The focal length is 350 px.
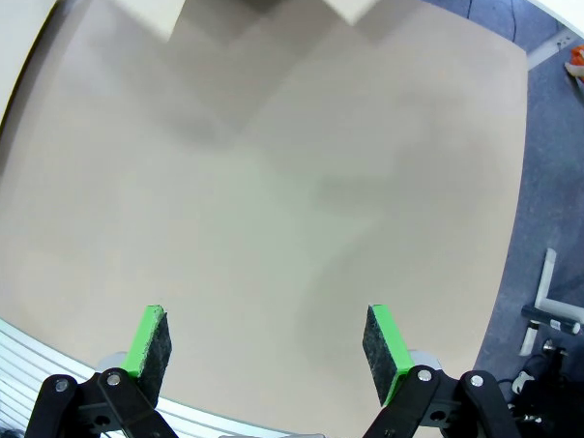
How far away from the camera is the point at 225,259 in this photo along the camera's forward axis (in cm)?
38.1

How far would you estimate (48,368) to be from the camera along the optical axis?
1.217 ft

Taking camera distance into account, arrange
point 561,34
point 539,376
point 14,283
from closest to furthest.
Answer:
point 14,283 < point 561,34 < point 539,376

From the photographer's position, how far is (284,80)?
39.1 centimetres

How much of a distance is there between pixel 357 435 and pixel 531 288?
129.1 centimetres

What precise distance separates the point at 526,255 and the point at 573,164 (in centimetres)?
54.8

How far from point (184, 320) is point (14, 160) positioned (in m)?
0.328

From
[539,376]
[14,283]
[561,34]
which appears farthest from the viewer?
[539,376]

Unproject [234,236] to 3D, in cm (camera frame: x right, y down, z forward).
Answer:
(-6.3, 1.9, 38.2)

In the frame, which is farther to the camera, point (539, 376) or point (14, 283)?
point (539, 376)

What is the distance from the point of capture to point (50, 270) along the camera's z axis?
37.4 centimetres

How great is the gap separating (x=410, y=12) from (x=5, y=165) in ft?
1.983

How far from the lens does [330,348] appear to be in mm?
380

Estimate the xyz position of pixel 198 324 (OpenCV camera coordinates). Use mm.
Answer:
(-107, 120, 377)

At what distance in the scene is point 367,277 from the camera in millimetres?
385

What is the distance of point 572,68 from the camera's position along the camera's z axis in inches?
48.42

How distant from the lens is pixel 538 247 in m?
1.253

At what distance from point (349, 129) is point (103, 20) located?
37.1 cm

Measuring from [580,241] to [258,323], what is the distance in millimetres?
1665

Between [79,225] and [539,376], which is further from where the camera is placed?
[539,376]

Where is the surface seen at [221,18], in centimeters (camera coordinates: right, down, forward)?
(-9.0, -25.8, 39.3)

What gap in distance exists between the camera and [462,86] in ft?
1.310
